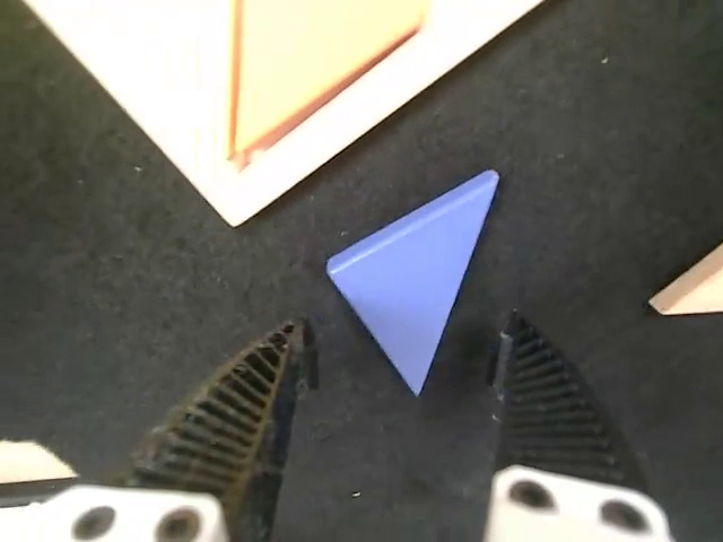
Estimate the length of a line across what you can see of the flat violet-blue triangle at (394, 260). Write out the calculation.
Actual span: about 3.1 cm
Opposite edges: (353, 245), (460, 285)
Span in pixels = sqrt((460 - 353)^2 + (285 - 245)^2) = 114 px
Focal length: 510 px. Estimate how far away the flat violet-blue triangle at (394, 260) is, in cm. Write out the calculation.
Distance from the camera = focal length * actual span / span in pixels = 510 * 3.1 / 114 = 13.9 cm
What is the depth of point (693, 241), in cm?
13.7
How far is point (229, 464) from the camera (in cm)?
8.5
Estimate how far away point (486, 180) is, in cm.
12.6
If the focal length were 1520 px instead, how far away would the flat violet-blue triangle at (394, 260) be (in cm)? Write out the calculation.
Distance from the camera = focal length * actual span / span in pixels = 1520 * 3.1 / 114 = 41.3 cm
